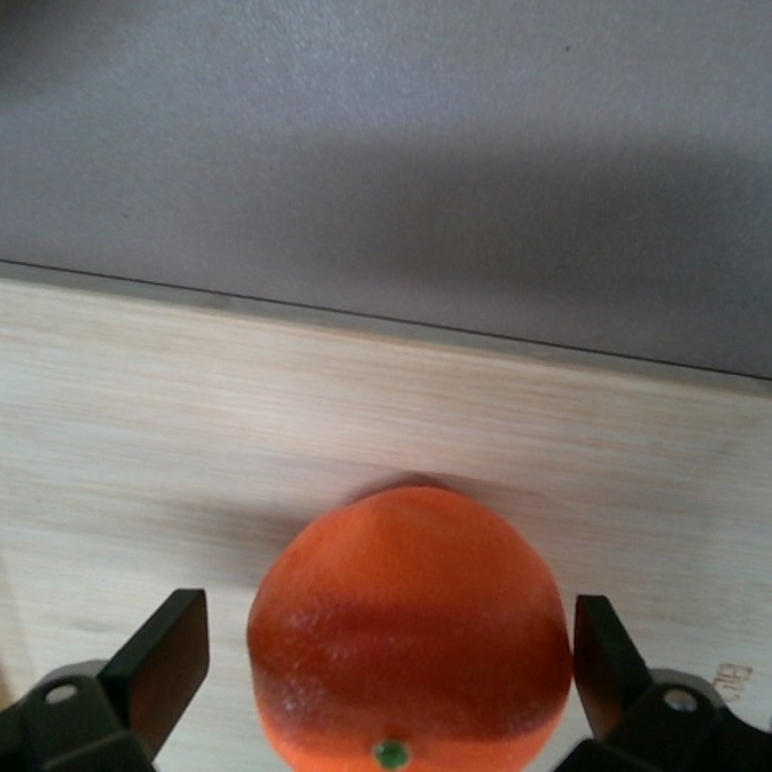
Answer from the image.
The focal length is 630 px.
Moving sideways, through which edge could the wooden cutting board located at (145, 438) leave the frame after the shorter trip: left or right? left
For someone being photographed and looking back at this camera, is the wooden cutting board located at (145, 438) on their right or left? right
